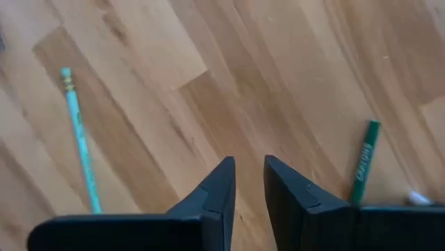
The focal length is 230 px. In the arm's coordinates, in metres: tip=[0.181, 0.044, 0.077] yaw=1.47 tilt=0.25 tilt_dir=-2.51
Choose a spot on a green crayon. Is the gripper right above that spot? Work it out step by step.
Green crayon: at (362, 162)
Going straight down, the gripper lands at: (255, 129)
Gap right in the image ~ 0.091 m
Gap up in the image ~ -0.026 m
Image right, in the arm's axes = (cos(yaw), sin(yaw)) = (cos(1.47), sin(1.47)) = (0.101, 0.995)
Image up, in the arm's axes = (-sin(yaw), cos(yaw)) = (-0.995, 0.101)
Move = gap right * image right + gap up * image up = 0.091 * (0.101, 0.995) + (-0.026) * (-0.995, 0.101) = (0.035, 0.088) m
New position = tip + move = (0.181, 0.044) + (0.035, 0.088) = (0.216, 0.132) m
Distance to move = sqrt(0.035**2 + 0.088**2) = 0.095 m
Lined up (within 0.02 m)? 0.095 >= 0.02, so no
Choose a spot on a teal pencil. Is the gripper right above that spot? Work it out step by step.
Teal pencil: at (82, 142)
Going straight down, the gripper lands at: (255, 129)
Gap right in the image ~ -0.168 m
Gap up in the image ~ -0.018 m
Image right, in the arm's axes = (cos(yaw), sin(yaw)) = (cos(1.47), sin(1.47)) = (0.101, 0.995)
Image up, in the arm's axes = (-sin(yaw), cos(yaw)) = (-0.995, 0.101)
Move = gap right * image right + gap up * image up = -0.168 * (0.101, 0.995) + (-0.018) * (-0.995, 0.101) = (0.001, -0.169) m
New position = tip + move = (0.181, 0.044) + (0.001, -0.169) = (0.182, -0.125) m
Distance to move = sqrt(0.001**2 + (-0.169)**2) = 0.169 m
Lined up (within 0.02 m)? 0.169 >= 0.02, so no
